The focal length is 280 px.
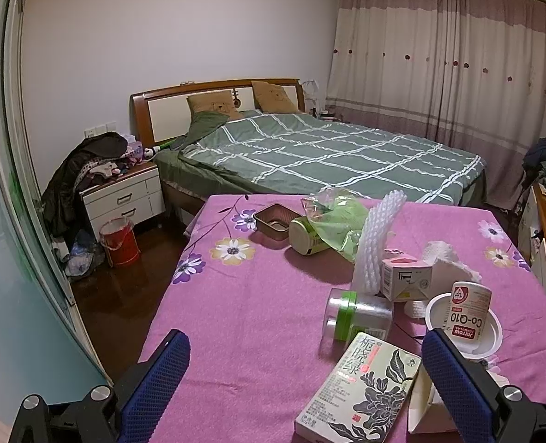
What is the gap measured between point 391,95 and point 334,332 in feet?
10.93

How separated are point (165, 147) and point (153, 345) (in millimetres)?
2078

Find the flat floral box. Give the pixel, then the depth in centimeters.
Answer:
[357, 406], 18.8 centimeters

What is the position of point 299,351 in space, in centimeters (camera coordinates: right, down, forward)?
(2.6, 13.7, 28.0)

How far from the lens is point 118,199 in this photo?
171.3 centimetres

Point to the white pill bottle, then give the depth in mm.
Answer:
[469, 316], 218 mm

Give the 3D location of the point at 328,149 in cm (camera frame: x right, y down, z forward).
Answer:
(34.7, -46.9, 177.2)

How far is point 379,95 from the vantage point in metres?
2.99

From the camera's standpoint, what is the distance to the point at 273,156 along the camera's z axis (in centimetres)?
158.6

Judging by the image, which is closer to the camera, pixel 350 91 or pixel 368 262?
pixel 368 262

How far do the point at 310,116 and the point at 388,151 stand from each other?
4.342 ft

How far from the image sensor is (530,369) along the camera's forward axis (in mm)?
199

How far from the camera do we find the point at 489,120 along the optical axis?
2.16 m

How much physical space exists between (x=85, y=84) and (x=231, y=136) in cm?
126.0

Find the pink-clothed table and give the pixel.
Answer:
(235, 321)

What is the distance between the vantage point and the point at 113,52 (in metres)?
1.65

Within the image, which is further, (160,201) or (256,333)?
(160,201)

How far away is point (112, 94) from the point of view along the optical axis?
179.0 centimetres

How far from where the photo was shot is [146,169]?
1.82 metres

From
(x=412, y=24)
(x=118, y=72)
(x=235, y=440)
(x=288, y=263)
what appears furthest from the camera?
(x=412, y=24)
